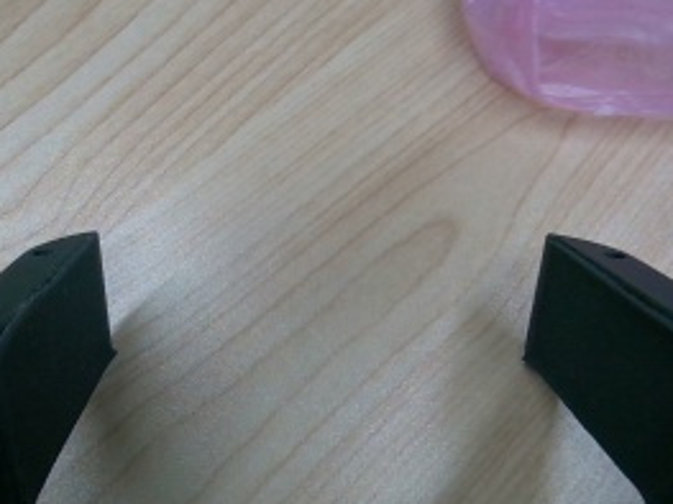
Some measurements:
Query: How far into the scene is point column 377, row 195, counting from the camera?
Result: Around 11.8 cm.
Query: If I'm looking through this camera, how far away is point column 101, row 315?
Result: I'd estimate 8.7 cm.
Query: Find the distance between point column 113, row 60 and point column 620, row 377.
Result: Somewhere around 12.2 cm.
Query: Give the depth of point column 653, row 136 relative to the camera.
Result: The camera is 13.3 cm from point column 653, row 136.
